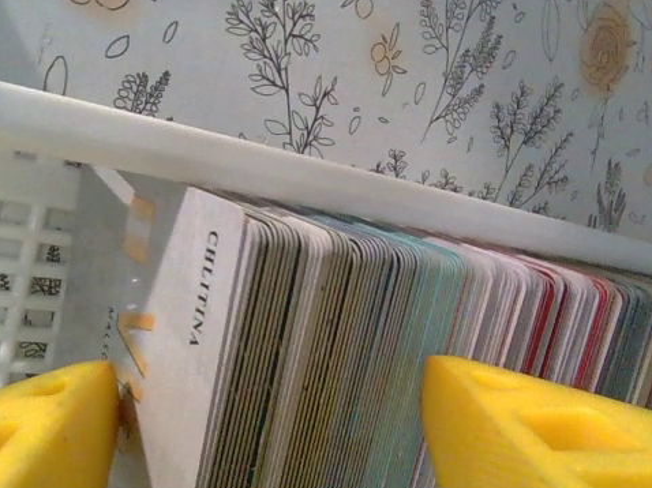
1. Distance and direction, both horizontal and vertical, from the gripper's aim to the tray near (235, 146), in centimetres? Number only. Count right and up as positive.
(-0.6, 4.1)
2. In the direction the gripper is pointing, how far off is the tray near (235, 146), in centimetres? Number only.
0.9
